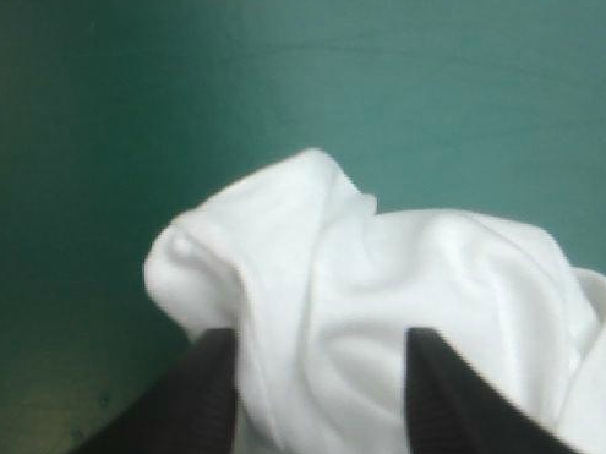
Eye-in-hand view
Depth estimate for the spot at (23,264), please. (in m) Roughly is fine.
0.21 meters
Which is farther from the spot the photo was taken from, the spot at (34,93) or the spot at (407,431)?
the spot at (34,93)
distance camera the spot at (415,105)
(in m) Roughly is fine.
0.21 meters
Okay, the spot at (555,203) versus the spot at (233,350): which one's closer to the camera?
the spot at (233,350)
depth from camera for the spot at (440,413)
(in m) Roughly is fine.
0.09 meters
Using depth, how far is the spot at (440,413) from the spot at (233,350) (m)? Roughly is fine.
0.04 meters
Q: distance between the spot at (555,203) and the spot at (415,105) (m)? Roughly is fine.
0.06 meters
